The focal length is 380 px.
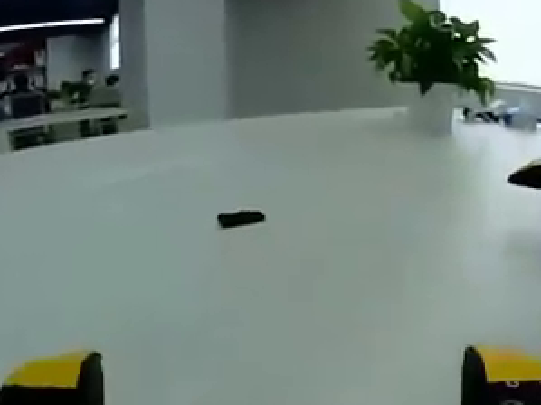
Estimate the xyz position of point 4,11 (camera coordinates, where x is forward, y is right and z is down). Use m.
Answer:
(3.850, -3.687, -2.563)

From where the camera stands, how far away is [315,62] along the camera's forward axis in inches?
118.66

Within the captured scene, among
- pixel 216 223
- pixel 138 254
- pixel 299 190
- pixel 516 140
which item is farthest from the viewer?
pixel 516 140

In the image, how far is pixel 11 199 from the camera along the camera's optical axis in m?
0.455

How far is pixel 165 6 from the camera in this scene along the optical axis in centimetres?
258.3

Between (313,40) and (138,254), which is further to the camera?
(313,40)

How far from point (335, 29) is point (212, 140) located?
7.653 ft

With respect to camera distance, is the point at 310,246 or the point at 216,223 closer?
the point at 310,246

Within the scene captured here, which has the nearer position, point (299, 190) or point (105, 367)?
point (105, 367)

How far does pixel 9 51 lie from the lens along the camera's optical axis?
404.5cm

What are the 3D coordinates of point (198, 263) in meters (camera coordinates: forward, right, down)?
(0.291, -0.056, 0.047)

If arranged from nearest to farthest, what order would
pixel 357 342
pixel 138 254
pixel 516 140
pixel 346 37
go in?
pixel 357 342 < pixel 138 254 < pixel 516 140 < pixel 346 37

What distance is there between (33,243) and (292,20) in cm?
326.2

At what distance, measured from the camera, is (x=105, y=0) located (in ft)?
15.321

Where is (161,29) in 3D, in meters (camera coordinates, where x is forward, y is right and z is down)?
(2.632, -0.832, -1.308)

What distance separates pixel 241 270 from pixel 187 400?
0.131 meters

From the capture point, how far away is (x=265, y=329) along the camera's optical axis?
209mm

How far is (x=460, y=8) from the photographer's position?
205.3 cm

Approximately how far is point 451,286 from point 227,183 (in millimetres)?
334

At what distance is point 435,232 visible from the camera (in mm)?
331

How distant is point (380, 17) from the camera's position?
2.413 m

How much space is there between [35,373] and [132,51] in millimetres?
3165

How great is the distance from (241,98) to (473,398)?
4.045 meters
